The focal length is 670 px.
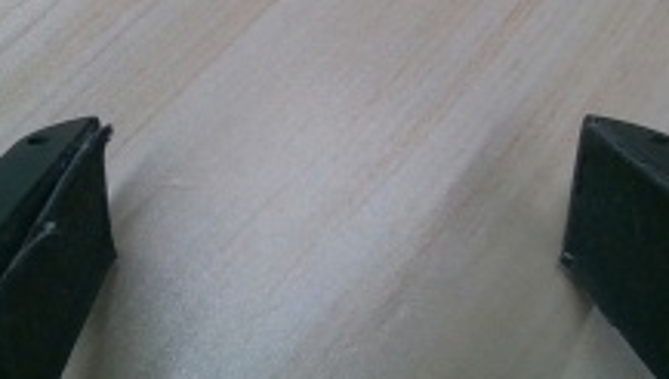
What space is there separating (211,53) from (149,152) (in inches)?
0.89

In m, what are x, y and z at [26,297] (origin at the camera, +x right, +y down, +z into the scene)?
(-0.031, 0.011, 0.065)

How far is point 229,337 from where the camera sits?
0.333ft

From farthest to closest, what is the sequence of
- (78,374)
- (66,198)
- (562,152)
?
(562,152)
(78,374)
(66,198)

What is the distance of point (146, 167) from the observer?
111mm

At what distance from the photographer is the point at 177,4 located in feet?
0.41

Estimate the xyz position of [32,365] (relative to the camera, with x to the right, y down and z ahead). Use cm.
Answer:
(-3.1, 1.8, 6.7)

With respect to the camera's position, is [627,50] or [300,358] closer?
[300,358]

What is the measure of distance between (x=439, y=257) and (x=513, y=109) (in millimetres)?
32

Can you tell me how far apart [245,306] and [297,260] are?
0.01m

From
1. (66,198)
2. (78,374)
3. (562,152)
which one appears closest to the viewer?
(66,198)

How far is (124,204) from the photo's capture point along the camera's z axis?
10.8cm

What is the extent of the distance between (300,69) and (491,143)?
0.119 ft

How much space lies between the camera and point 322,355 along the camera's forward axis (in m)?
0.10

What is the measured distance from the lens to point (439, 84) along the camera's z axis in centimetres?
12.3

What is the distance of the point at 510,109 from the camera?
0.12 meters

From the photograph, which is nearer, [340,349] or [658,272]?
[658,272]

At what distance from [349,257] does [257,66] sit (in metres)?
0.04

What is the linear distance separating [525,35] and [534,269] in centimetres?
4.6

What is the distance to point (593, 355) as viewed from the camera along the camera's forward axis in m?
0.11

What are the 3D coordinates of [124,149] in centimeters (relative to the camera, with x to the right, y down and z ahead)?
(-3.6, -0.7, 11.2)

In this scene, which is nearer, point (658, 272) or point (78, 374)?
point (658, 272)

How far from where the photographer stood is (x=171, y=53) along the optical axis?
4.73 inches
